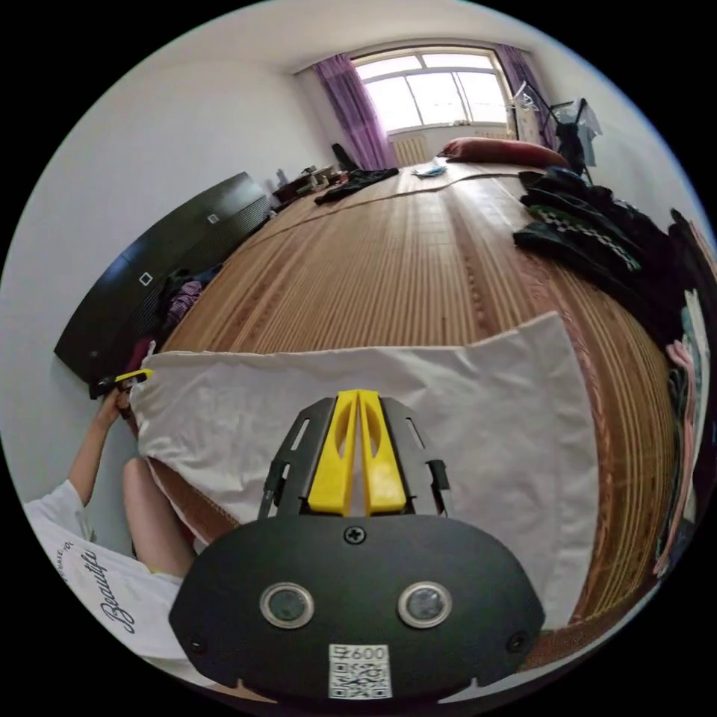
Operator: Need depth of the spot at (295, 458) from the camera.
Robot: I'd estimate 0.074 m.
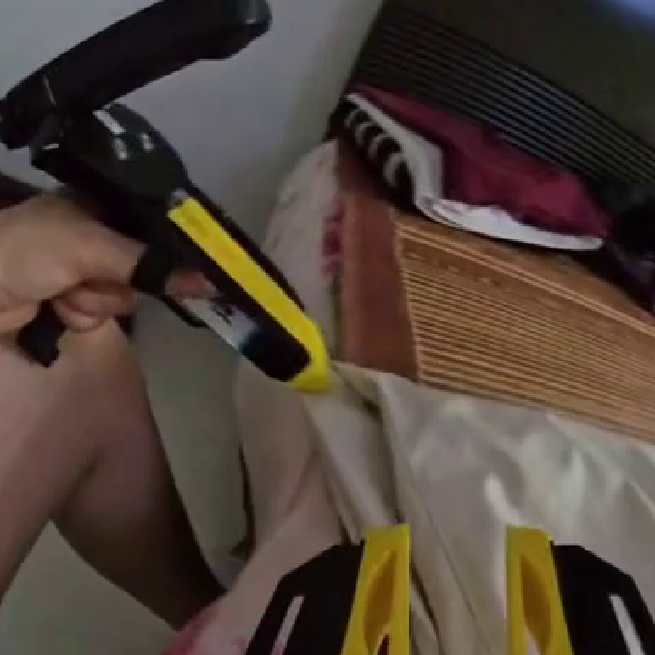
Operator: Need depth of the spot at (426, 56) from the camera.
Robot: I'd estimate 1.085 m.
